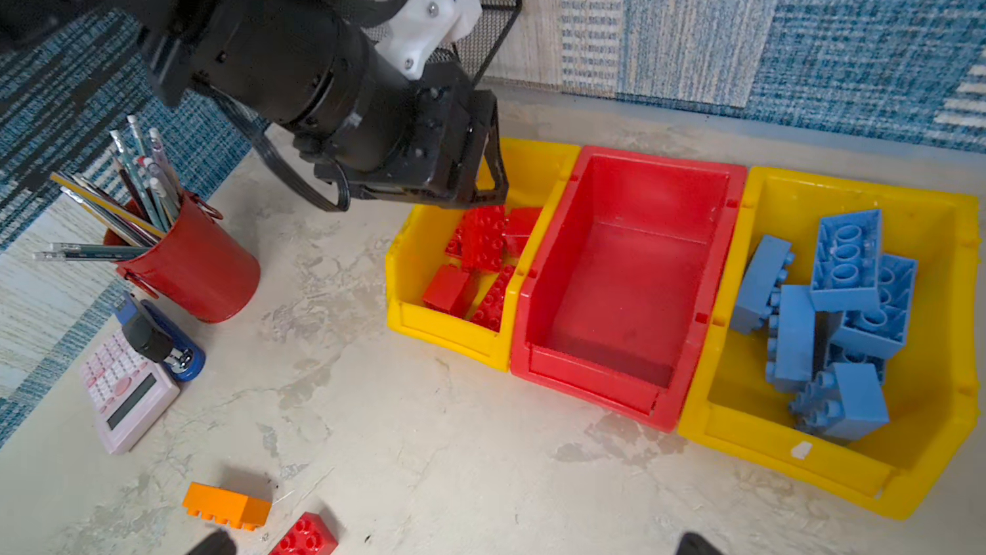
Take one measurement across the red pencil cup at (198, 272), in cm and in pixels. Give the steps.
Actual span: about 10.8 cm
Edges: (163, 237), (237, 311)
Apparent span = sqrt((237 - 163)^2 + (311 - 237)^2) = 105 px
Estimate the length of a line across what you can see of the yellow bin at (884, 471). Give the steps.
Actual span: about 18.1 cm
Edges: (811, 483), (893, 187)
Apparent span = sqrt((893 - 811)^2 + (483 - 187)^2) = 307 px
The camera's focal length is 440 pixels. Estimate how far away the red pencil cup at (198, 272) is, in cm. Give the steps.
Distance = focal length * actual span / apparent span = 440 * 10.8 / 105 = 45.3 cm
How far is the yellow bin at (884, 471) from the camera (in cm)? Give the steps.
Distance = focal length * actual span / apparent span = 440 * 18.1 / 307 = 25.9 cm
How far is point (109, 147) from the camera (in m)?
0.564
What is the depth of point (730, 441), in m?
0.281
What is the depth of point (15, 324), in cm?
54.6
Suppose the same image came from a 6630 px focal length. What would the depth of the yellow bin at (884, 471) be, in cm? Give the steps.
Distance = focal length * actual span / apparent span = 6630 * 18.1 / 307 = 390.9 cm
